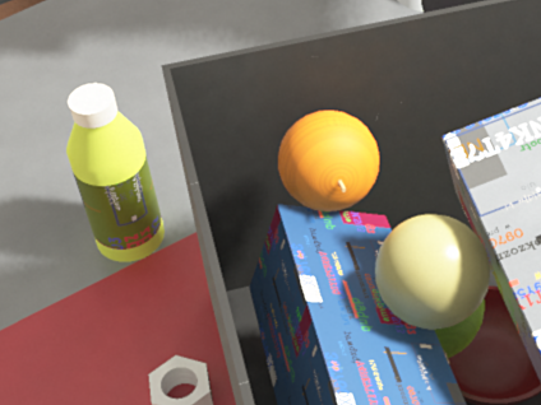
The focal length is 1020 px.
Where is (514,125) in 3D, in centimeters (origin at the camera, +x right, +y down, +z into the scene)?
(12.7, -4.0, 52.7)

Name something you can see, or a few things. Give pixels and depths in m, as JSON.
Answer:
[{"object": "bottle", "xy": [112, 176], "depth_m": 0.717}, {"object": "nut", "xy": [177, 376], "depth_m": 0.701}]

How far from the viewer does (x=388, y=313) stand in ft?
1.811

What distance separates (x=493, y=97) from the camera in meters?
0.669

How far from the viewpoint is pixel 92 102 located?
694mm

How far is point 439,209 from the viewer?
2.432ft

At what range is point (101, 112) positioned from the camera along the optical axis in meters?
0.689

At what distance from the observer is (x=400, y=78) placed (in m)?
0.638

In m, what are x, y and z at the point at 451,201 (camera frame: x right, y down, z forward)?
(0.131, 0.000, 0.738)

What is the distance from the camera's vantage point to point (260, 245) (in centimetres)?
72.5

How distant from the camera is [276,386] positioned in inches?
22.67
